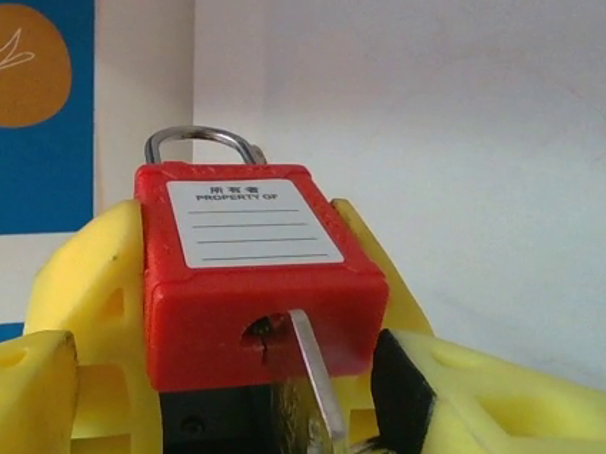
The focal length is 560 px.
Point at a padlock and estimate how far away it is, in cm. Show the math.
Pixel: (246, 246)
Opposite edges: (146, 261), (360, 247)
Apparent span = sqrt((360 - 146)^2 + (261 - 247)^2) = 214 px
Physical span: about 3.6 cm
Depth = focal length * physical span / apparent span = 560 * 3.6 / 214 = 9.4 cm
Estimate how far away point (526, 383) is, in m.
0.07
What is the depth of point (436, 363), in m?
0.08
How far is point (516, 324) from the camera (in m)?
0.24
